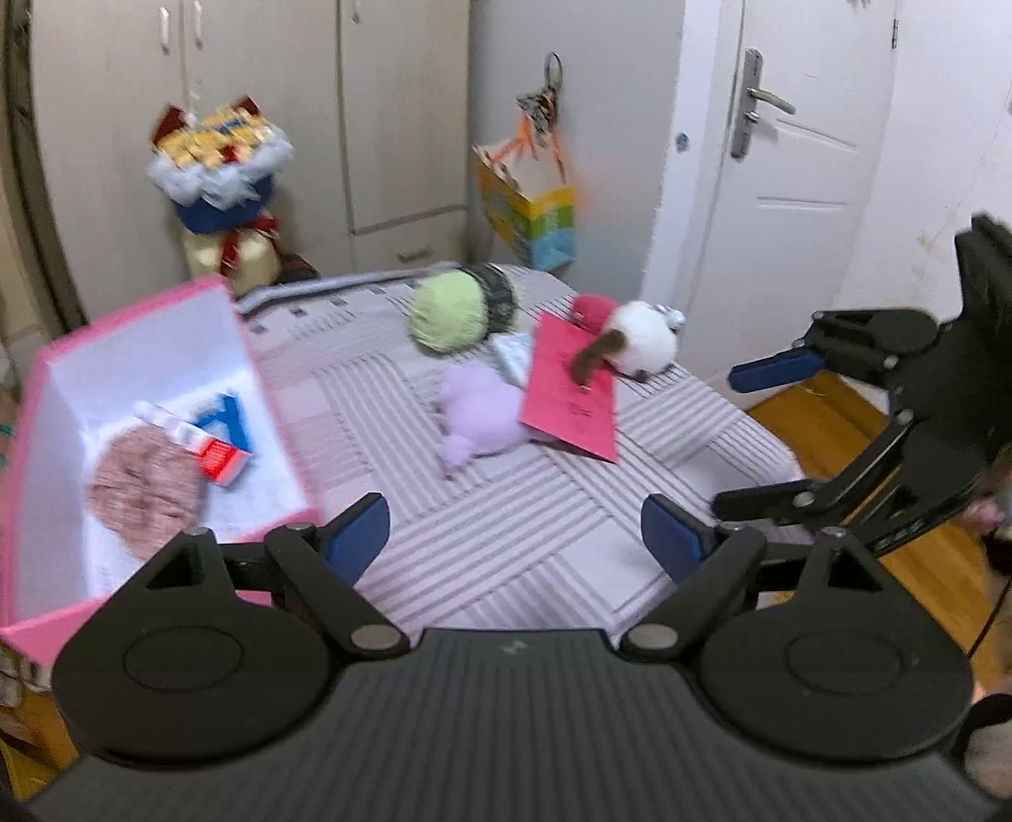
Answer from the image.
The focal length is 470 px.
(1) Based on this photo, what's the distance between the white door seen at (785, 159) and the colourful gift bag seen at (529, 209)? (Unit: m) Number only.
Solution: 0.593
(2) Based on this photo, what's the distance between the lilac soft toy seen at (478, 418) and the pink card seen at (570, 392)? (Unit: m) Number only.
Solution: 0.094
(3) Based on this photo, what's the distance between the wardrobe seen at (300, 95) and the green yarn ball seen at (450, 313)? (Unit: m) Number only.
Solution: 0.806
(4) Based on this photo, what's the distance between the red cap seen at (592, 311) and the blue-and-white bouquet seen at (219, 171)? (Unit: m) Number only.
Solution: 0.628
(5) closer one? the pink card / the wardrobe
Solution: pink card
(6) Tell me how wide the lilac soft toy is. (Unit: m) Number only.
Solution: 0.067
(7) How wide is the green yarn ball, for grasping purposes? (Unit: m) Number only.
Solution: 0.111
